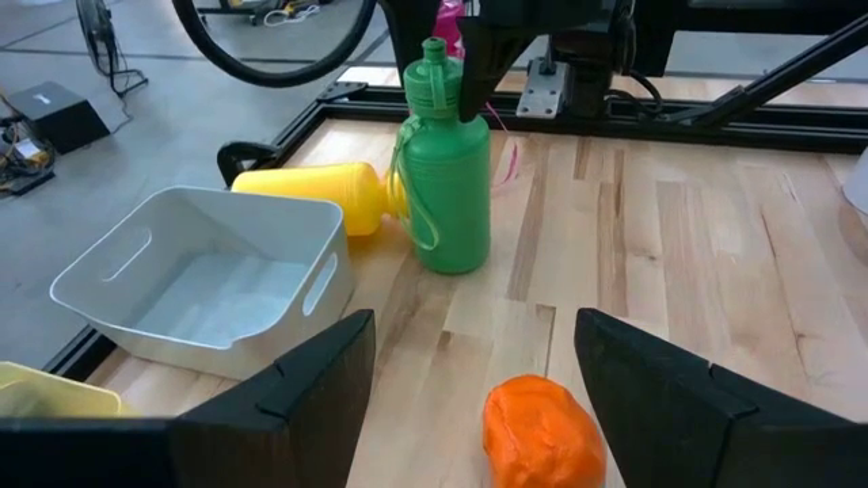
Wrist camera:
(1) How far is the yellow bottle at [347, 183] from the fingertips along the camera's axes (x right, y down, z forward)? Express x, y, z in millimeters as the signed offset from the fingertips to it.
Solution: -94, -80, 302
